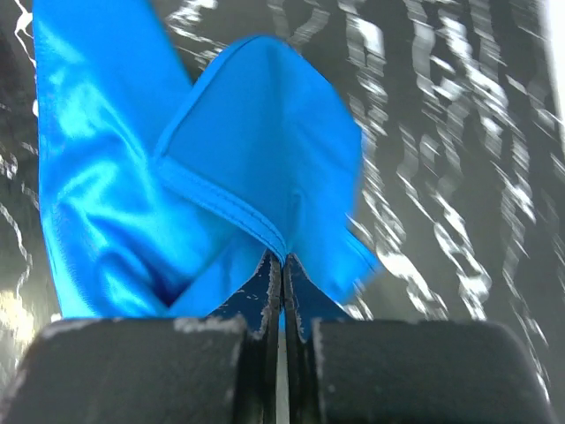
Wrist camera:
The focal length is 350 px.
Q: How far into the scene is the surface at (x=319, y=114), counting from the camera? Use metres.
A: Somewhere near 0.248 m.
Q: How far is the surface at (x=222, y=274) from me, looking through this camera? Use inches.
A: The camera is 10.1 in from the surface at (x=222, y=274).
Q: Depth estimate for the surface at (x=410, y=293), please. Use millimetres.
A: Approximately 306 mm.
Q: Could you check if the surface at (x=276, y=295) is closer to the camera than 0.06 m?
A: no
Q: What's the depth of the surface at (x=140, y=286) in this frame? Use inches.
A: Around 9.9 in.
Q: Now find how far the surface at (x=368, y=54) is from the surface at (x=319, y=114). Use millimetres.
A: Approximately 71 mm.
